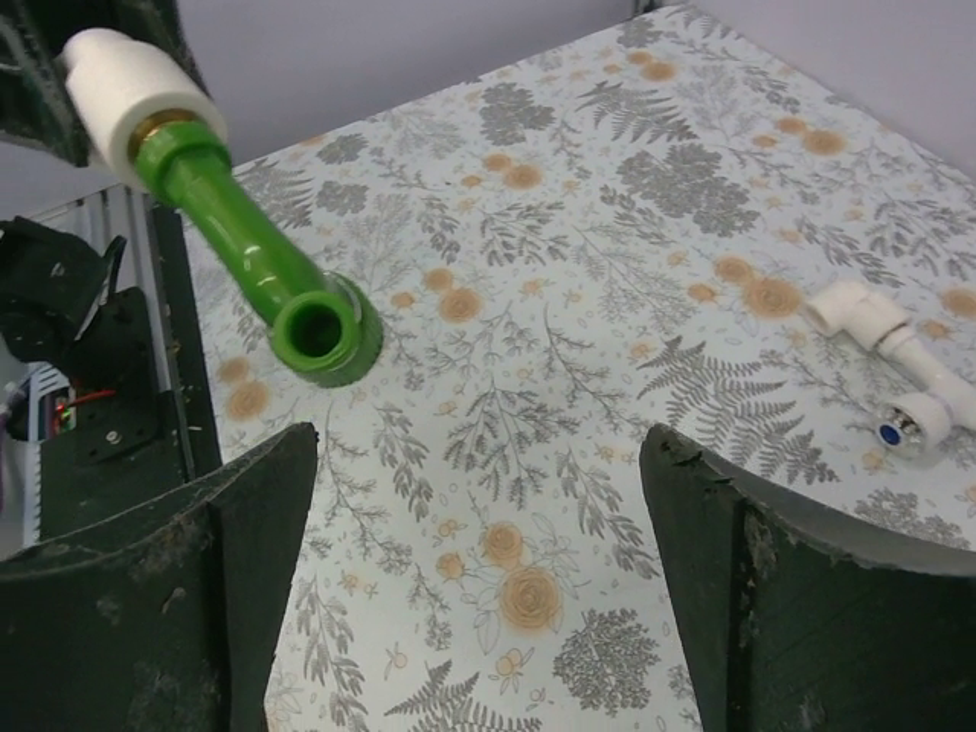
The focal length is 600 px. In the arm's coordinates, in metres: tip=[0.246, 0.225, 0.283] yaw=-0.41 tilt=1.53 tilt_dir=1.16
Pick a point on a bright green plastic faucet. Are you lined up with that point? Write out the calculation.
Bright green plastic faucet: at (327, 328)
Where the gripper would land if it went straight down: (531, 659)
Offset right in the image ≈ -0.036 m
Offset up in the image ≈ 0.025 m
Image right, in the arm's axes = (cos(yaw), sin(yaw)) = (cos(-0.41), sin(-0.41)) = (0.917, -0.399)
Image up, in the arm's axes = (-sin(yaw), cos(yaw)) = (0.399, 0.917)
Move = offset right × image right + offset up × image up = -0.036 × (0.917, -0.399) + 0.025 × (0.399, 0.917) = (-0.023, 0.037) m
Target = tip + move = (0.246, 0.225) + (-0.023, 0.037) = (0.223, 0.262) m
Length of the move = √((-0.023)² + 0.037²) = 0.044 m
Lined up (within 0.02 m)? 0.044 ≥ 0.02, so no
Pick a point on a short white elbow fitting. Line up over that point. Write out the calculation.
Short white elbow fitting: at (912, 423)
Where the gripper would land if it went straight down: (531, 659)
Offset right in the image ≈ 0.257 m
Offset up in the image ≈ 0.121 m
Image right, in the arm's axes = (cos(yaw), sin(yaw)) = (cos(-0.41), sin(-0.41)) = (0.917, -0.399)
Image up, in the arm's axes = (-sin(yaw), cos(yaw)) = (0.399, 0.917)
Move = offset right × image right + offset up × image up = 0.257 × (0.917, -0.399) + 0.121 × (0.399, 0.917) = (0.284, 0.008) m
Target = tip + move = (0.246, 0.225) + (0.284, 0.008) = (0.530, 0.233) m
Length of the move = √(0.284² + 0.008²) = 0.284 m
Lined up already (within 0.02 m)? 0.284 ≥ 0.02, so no
